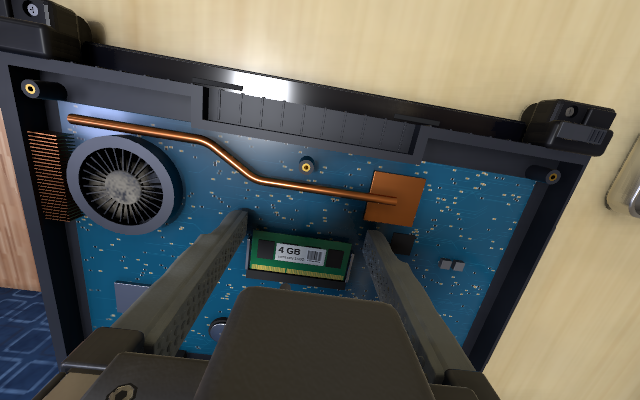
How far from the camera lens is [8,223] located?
3.637ft

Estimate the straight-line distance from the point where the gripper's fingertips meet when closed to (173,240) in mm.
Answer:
94

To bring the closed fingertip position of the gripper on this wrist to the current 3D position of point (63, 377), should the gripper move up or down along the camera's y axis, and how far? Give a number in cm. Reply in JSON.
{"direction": "down", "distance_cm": 1.8}

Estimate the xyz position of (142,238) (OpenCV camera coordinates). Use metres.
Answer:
(-0.123, 0.027, 0.172)

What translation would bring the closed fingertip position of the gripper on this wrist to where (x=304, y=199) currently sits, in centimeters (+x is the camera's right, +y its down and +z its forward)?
(-0.2, -2.2, -0.1)

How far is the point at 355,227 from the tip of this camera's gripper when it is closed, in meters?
0.034

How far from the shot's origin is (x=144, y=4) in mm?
144

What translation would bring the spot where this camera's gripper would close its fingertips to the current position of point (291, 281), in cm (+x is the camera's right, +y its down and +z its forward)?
(-1.2, 3.7, 1.2)

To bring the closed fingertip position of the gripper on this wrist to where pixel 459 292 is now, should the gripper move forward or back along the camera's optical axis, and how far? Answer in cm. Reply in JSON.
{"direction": "forward", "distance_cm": 2.5}

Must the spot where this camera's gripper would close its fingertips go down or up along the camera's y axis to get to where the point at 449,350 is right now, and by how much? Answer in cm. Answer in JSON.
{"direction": "down", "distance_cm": 2.7}

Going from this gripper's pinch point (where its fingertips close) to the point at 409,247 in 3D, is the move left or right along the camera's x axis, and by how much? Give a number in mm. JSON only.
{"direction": "right", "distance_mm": 73}

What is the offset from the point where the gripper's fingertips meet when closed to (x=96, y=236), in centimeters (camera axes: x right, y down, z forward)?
(-14.5, 0.4, 0.4)

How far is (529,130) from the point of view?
154mm

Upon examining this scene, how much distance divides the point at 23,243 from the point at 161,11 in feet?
5.387

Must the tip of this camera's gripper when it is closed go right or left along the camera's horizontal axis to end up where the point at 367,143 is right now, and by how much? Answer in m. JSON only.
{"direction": "right", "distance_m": 0.037}

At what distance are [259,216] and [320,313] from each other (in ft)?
0.434

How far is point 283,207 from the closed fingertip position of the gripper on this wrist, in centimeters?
2.3

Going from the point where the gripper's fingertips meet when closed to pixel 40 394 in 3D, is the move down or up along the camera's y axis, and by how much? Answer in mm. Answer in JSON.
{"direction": "down", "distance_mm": 18}

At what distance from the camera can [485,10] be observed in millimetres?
148

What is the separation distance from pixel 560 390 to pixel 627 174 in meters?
0.229
